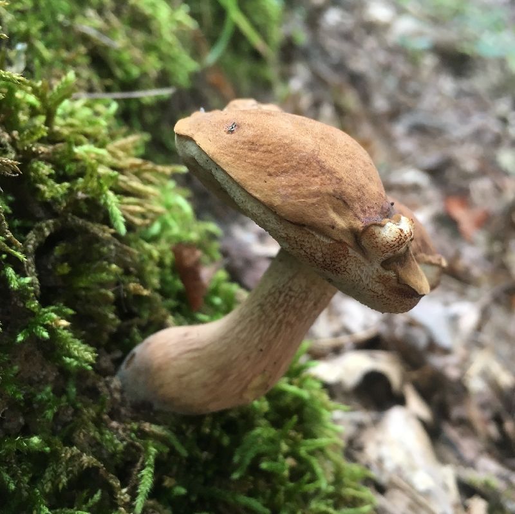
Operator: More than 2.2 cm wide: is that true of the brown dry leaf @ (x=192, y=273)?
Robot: Nope
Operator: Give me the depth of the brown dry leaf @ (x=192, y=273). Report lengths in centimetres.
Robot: Looks like 24.7 cm.
